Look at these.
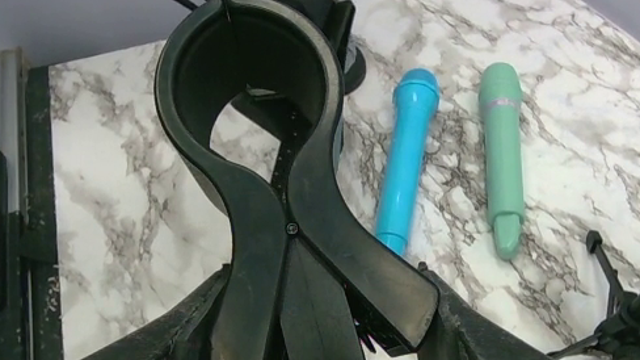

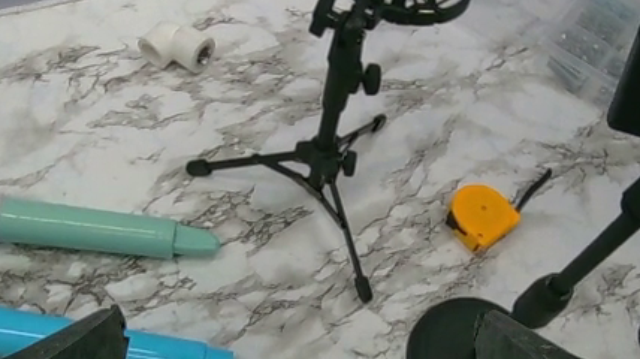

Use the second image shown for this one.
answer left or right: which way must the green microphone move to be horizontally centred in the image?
right
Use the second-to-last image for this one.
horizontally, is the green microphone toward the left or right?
right
